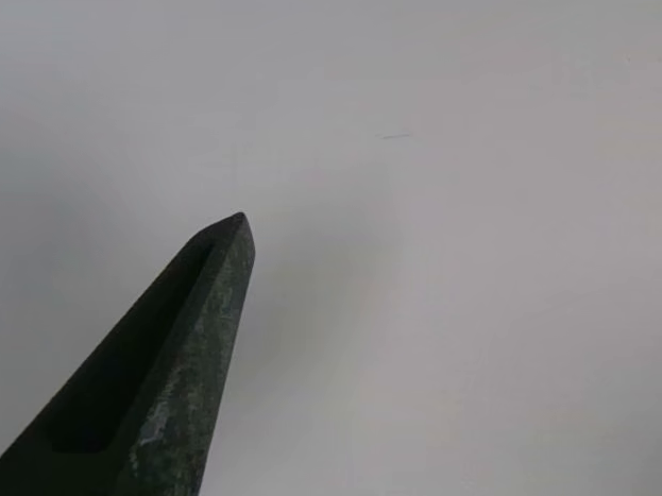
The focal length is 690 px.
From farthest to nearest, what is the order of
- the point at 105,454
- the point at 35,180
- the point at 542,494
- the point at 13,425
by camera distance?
the point at 35,180 > the point at 13,425 > the point at 542,494 > the point at 105,454

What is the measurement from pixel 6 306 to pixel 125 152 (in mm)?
79

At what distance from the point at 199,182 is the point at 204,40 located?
0.226ft

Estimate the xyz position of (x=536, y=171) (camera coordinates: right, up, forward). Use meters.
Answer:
(0.092, 0.035, 0.299)

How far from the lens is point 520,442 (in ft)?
0.881

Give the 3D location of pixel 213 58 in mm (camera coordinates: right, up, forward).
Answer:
(-51, 86, 328)

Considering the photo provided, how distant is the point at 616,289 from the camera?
0.281 m

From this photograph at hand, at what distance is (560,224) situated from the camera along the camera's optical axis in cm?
29.2

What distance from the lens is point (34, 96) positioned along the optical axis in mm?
330

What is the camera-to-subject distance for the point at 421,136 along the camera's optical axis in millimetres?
309

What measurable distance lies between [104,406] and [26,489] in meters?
0.013

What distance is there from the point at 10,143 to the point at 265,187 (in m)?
0.111

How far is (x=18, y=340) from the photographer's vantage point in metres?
0.300

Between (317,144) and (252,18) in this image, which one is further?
(252,18)

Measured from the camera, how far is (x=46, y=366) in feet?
0.972

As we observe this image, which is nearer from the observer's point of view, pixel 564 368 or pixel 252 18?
pixel 564 368

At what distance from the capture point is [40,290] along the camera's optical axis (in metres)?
0.305

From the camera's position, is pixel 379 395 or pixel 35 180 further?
pixel 35 180

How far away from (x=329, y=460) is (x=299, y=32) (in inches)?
7.57

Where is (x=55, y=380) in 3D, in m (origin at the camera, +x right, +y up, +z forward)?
(-0.107, -0.053, 0.294)

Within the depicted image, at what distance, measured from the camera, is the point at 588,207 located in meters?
0.293

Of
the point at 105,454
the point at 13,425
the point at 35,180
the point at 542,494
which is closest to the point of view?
the point at 105,454
